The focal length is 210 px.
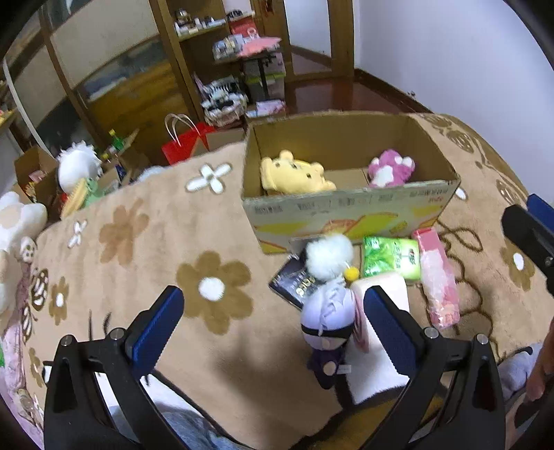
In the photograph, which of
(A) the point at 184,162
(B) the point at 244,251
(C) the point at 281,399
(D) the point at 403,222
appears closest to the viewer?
(C) the point at 281,399

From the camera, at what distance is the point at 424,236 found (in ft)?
0.768

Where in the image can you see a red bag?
(183, 143)

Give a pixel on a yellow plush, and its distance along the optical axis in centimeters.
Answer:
(294,173), 28.5 centimeters

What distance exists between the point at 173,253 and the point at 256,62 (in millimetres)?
1394

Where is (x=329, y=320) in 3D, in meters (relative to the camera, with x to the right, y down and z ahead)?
(0.048, 0.080, 0.167)

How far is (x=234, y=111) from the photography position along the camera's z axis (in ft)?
3.539

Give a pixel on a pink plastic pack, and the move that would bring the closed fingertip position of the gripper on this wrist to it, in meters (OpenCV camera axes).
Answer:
(437, 280), offset (0.202, 0.032, 0.070)

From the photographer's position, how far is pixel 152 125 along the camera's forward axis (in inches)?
44.54

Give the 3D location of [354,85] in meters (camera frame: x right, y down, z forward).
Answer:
(0.763, -1.338, 1.600)

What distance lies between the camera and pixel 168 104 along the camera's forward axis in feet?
3.480

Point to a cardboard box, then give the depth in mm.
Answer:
(349, 211), 202 mm

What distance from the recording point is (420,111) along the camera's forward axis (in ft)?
3.846

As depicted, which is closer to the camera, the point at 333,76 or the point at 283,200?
the point at 283,200

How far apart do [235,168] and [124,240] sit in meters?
0.259

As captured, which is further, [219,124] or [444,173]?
[219,124]

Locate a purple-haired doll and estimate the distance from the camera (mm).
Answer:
[327,329], 166 mm

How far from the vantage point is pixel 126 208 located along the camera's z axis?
1.252 feet

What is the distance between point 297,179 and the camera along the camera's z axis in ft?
0.924

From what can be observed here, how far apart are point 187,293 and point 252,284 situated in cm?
9.3

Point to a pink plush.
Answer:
(391, 168)

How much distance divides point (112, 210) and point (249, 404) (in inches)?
18.35

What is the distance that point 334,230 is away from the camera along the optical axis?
0.233 metres
